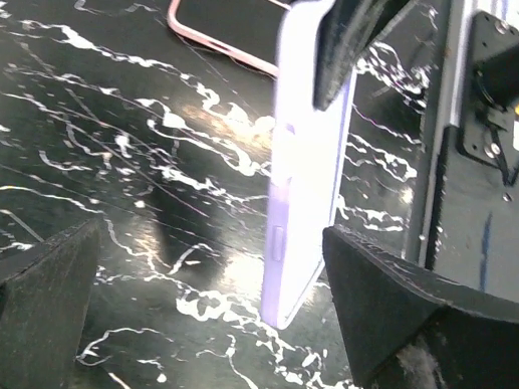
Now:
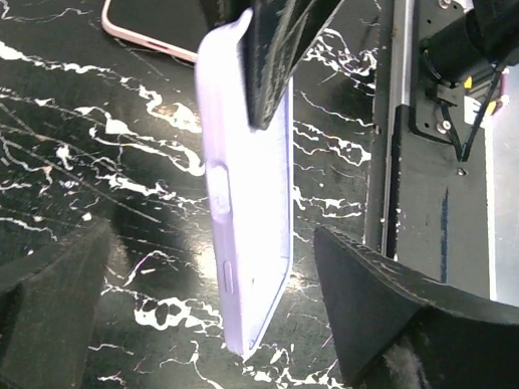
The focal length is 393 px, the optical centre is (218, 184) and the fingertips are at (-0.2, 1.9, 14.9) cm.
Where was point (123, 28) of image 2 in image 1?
[188, 27]
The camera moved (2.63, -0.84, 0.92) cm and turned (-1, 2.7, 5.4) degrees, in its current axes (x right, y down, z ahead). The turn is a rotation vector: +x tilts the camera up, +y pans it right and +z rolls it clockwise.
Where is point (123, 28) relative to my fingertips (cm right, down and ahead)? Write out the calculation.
Same point in image 1: (188, 27)
Lens distortion: small
With the camera's turn undone = (188, 27) rotated by (1, -2.7, -5.4) degrees = (154, 23)
Parallax in x = 154 − 123 = 31 px
Pixels from centre = 154 − 218 = -64 px
Depth = (focal length × move right − pixels from centre × move ahead) ÷ parallax = (393 × 2.63 − (-64) × 0.92) ÷ 31 = (1033.59 − (-58.88)) ÷ 31 = 1092.47 ÷ 31 = 35.2 cm
Right of the camera = (x − centre x) × depth ÷ focal length = (123 − 218) × 35.2 ÷ 393 = -8.5 cm
Down from the camera = (y − centre y) × depth ÷ focal length = (28 − 184) × 35.2 ÷ 393 = -14.0 cm
From the fingertips = (right, down, depth) − fingertips = (-8.5, -14.0, 35.2) − (-0.2, 1.9, 14.9) = (-8.3, -15.9, 20.3) cm
Would the fingertips close on that exact spot? no
